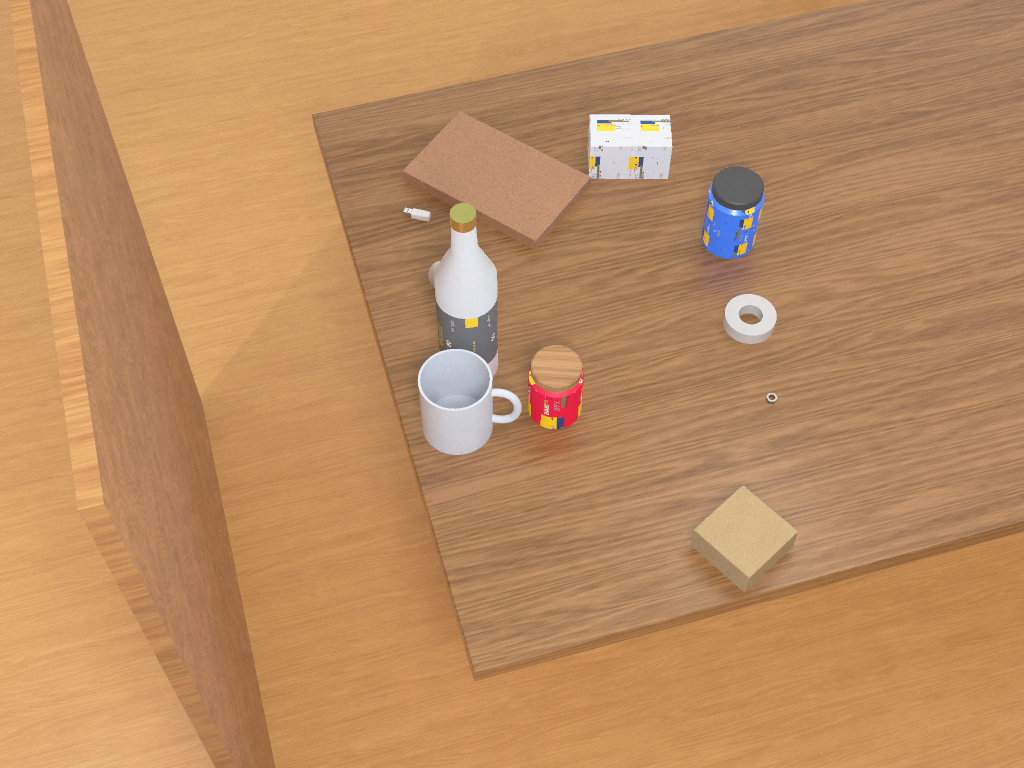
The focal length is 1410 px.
foreground pick, the spot at pixel column 362, row 621 vs the jar @ column 733, row 212:
The jar @ column 733, row 212
the box @ column 497, row 179 depth:
2.0 meters
the plug @ column 417, row 214 distance from viewpoint:
2.0 meters
the spot at pixel column 176, row 320 camera range:
2.7 meters
the spot at pixel column 489, row 444 distance to camera:
1.8 meters
the jar @ column 733, row 212 to the box @ column 497, row 179 dist:
0.3 meters
the spot at pixel column 427, row 80 depth:
3.1 meters
